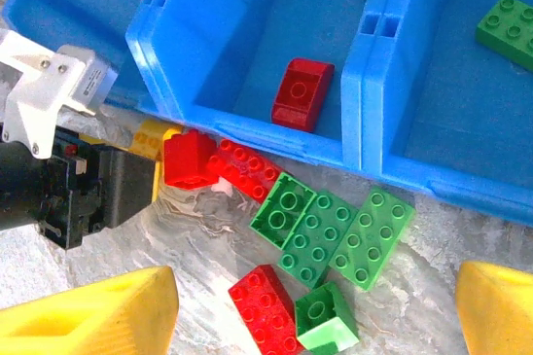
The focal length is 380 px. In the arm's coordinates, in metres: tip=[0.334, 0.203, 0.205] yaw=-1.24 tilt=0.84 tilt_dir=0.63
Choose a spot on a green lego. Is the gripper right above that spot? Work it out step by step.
Green lego: at (523, 34)
Spot straight below the gripper: (402, 277)
Gap right in the picture ≈ 0.101 m
Gap up in the picture ≈ 0.155 m
Picture right, in the arm's axes = (cos(yaw), sin(yaw)) = (cos(-1.24), sin(-1.24)) = (0.325, -0.946)
Picture up, in the arm's axes = (-sin(yaw), cos(yaw)) = (0.946, 0.325)
Move = gap right × picture right + gap up × picture up = 0.101 × (0.325, -0.946) + 0.155 × (0.946, 0.325) = (0.179, -0.045) m
Target = tip + move = (0.334, 0.203) + (0.179, -0.045) = (0.513, 0.158) m
Length of the move = √(0.179² + (-0.045)²) = 0.185 m
Lined up (within 0.02 m)? 0.185 ≥ 0.02, so no
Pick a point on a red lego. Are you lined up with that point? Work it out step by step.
Red lego: at (265, 304)
Spot straight below the gripper: (402, 277)
Gap right in the picture ≈ -0.093 m
Gap up in the picture ≈ -0.016 m
Picture right, in the arm's axes = (cos(yaw), sin(yaw)) = (cos(-1.24), sin(-1.24)) = (0.325, -0.946)
Picture up, in the arm's axes = (-sin(yaw), cos(yaw)) = (0.946, 0.325)
Move = gap right × picture right + gap up × picture up = -0.093 × (0.325, -0.946) + (-0.016) × (0.946, 0.325) = (-0.045, 0.083) m
Target = tip + move = (0.334, 0.203) + (-0.045, 0.083) = (0.289, 0.286) m
Length of the move = √((-0.045)² + 0.083²) = 0.094 m
Lined up (within 0.02 m)? 0.094 ≥ 0.02, so no
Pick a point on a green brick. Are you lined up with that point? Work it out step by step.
Green brick: at (368, 243)
Spot straight below the gripper: (402, 277)
Gap right in the picture ≈ -0.018 m
Gap up in the picture ≈ 0.022 m
Picture right, in the arm's axes = (cos(yaw), sin(yaw)) = (cos(-1.24), sin(-1.24)) = (0.325, -0.946)
Picture up, in the arm's axes = (-sin(yaw), cos(yaw)) = (0.946, 0.325)
Move = gap right × picture right + gap up × picture up = -0.018 × (0.325, -0.946) + 0.022 × (0.946, 0.325) = (0.015, 0.024) m
Target = tip + move = (0.334, 0.203) + (0.015, 0.024) = (0.349, 0.227) m
Length of the move = √(0.015² + 0.024²) = 0.028 m
Lined up (within 0.02 m)? 0.028 ≥ 0.02, so no
